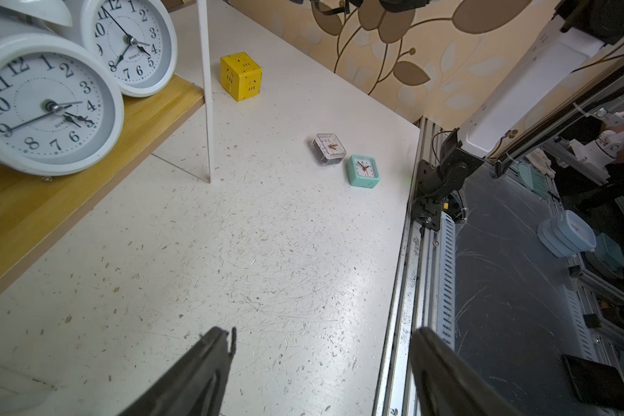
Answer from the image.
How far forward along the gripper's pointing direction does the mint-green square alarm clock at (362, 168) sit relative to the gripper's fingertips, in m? Estimated 0.412 metres.
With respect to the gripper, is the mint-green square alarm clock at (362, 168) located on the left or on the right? Right, judging by the image.
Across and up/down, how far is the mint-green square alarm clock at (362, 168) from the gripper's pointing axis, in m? Move 0.089 metres to the right and 0.064 metres down.
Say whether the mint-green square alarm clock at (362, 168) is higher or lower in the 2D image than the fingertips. In the 2D image, the mint-green square alarm clock at (362, 168) appears higher than the fingertips.
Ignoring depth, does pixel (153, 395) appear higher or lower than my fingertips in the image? In the image, pixel (153, 395) appears lower than the fingertips.
